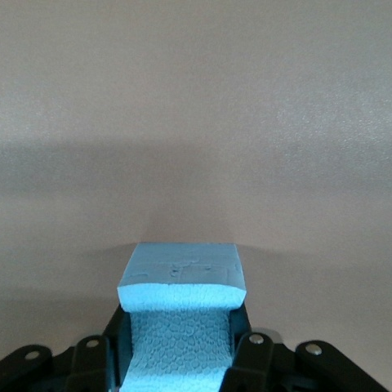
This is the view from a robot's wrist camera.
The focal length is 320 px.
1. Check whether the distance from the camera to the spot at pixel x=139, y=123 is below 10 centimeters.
Nope.
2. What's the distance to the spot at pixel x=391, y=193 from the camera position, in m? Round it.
0.19 meters.
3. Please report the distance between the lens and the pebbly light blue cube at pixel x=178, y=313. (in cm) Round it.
14 centimeters.
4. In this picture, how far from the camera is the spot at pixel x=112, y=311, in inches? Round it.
8 inches.
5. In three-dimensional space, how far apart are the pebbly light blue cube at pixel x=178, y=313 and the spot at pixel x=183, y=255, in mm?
35 millimeters.
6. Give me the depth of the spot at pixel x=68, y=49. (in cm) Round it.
18 centimeters.
